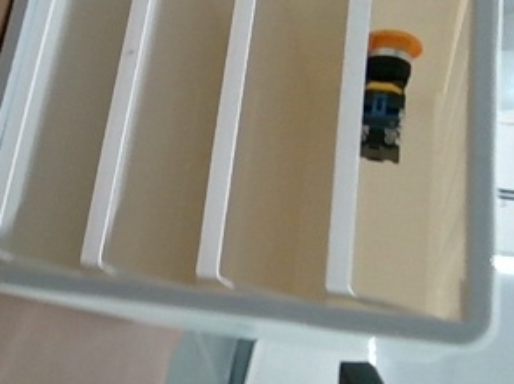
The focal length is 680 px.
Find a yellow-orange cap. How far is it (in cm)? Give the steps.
Location: (385, 93)
Opposite edges: (385, 161), (396, 30)
Span in the image = √((396 - 385)² + (161 - 30)²) = 131 px
Physical span ≈ 8.2 cm
Distance = focal length × physical span / span in the image = 680 × 8.2 / 131 = 42.6 cm
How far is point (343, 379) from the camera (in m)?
0.146
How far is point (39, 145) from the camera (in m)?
0.438
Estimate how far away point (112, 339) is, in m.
0.657
